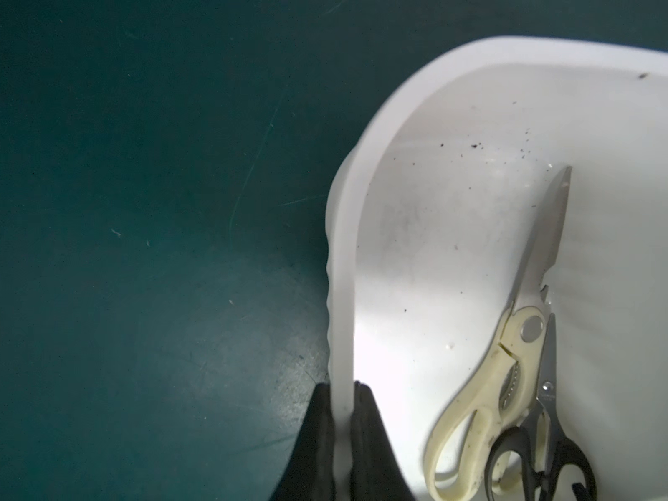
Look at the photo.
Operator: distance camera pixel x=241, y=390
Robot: 7.0 in or so.
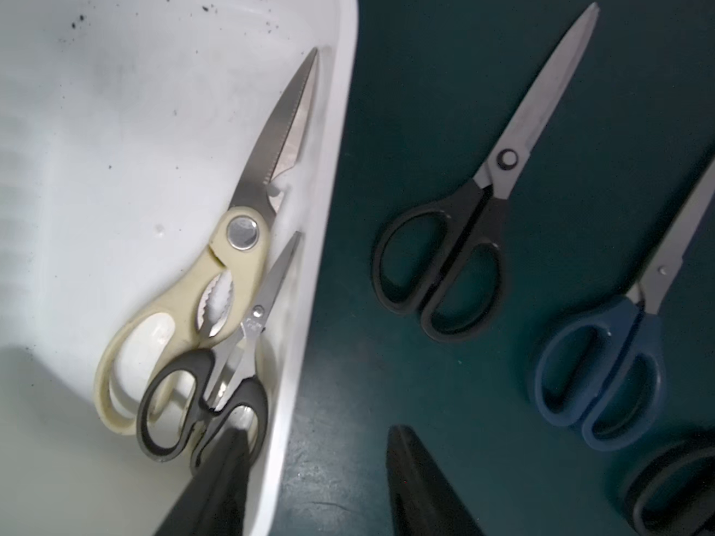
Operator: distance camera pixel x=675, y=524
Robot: 9.0 in or so.
